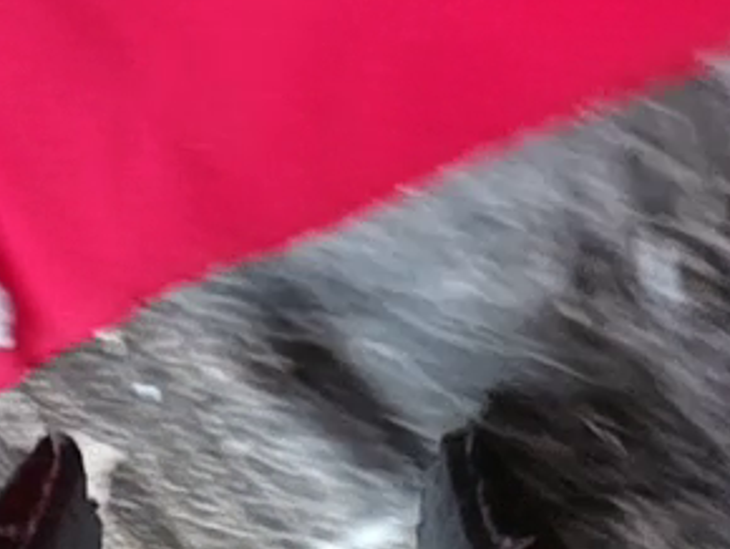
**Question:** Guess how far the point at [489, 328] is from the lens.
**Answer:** Approximately 3.5 in.

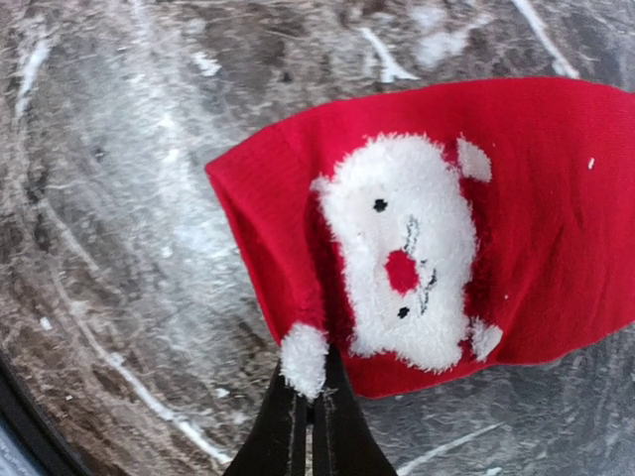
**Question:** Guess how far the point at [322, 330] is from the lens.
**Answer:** Approximately 2.9 in.

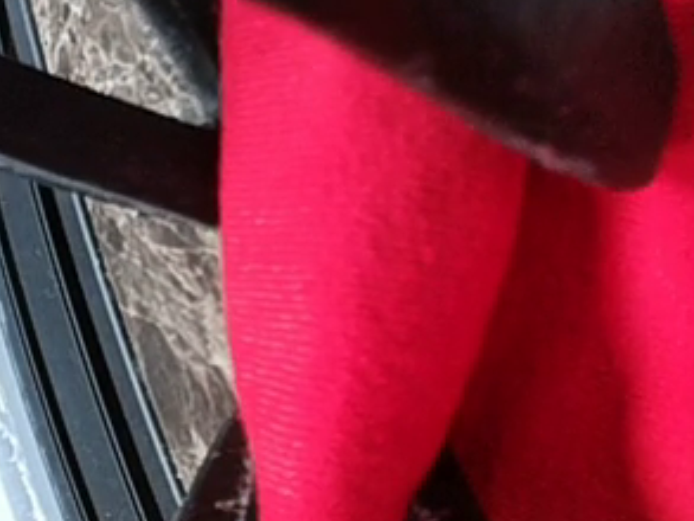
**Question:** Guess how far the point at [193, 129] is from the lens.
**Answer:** Approximately 3.2 in.

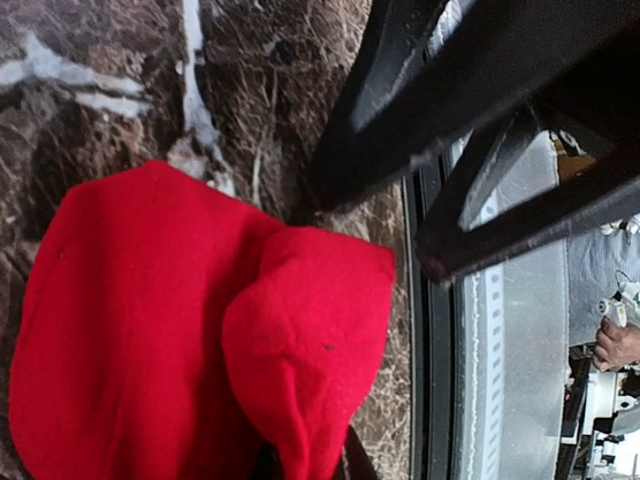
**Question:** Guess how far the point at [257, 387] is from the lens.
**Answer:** Approximately 2.8 in.

